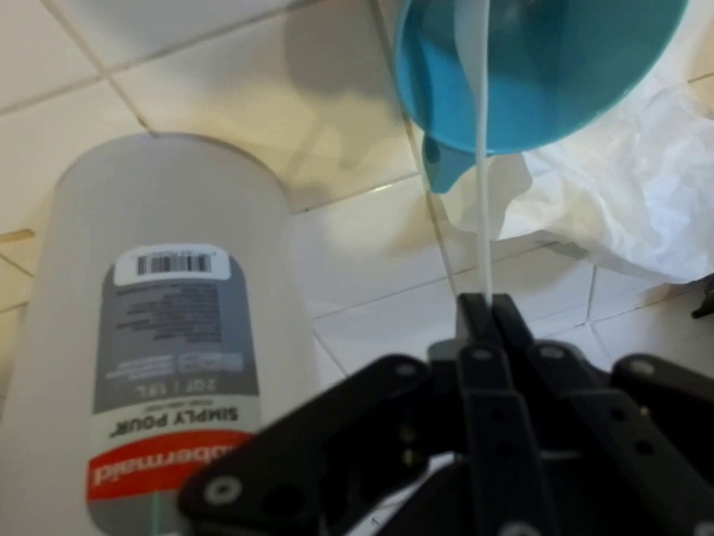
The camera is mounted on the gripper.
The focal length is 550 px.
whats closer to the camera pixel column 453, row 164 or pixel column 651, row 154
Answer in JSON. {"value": "pixel column 453, row 164"}
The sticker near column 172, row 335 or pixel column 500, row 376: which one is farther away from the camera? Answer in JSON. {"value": "sticker near column 172, row 335"}
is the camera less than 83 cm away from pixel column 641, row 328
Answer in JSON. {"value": true}
